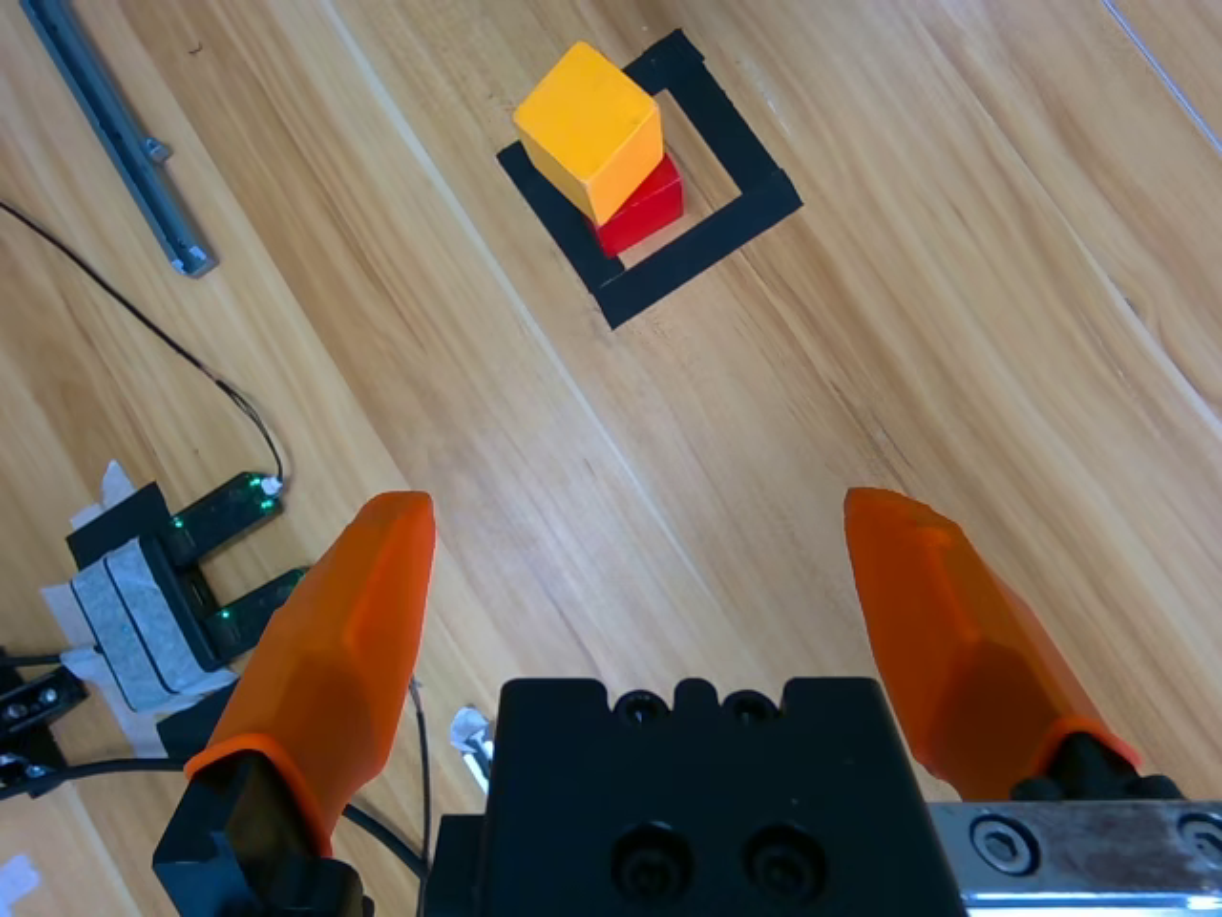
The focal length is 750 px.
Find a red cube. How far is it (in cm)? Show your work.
Pixel: (655, 205)
Edges: (603, 250), (680, 178)
Span in pixels = √((680 - 603)² + (250 - 178)²) = 105 px
Actual span ≈ 4.6 cm
Depth = focal length × actual span / span in pixels = 750 × 4.6 / 105 = 32.9 cm
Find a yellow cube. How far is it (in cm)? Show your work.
Pixel: (587, 123)
Edges: (538, 84), (643, 178)
Span in pixels = √((643 - 538)² + (178 - 84)²) = 141 px
Actual span ≈ 5.2 cm
Depth = focal length × actual span / span in pixels = 750 × 5.2 / 141 = 27.7 cm
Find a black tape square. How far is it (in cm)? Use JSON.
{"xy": [673, 65], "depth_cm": 34.4}
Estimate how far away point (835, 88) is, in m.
0.34
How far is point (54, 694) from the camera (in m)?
0.36
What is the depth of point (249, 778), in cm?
8.1
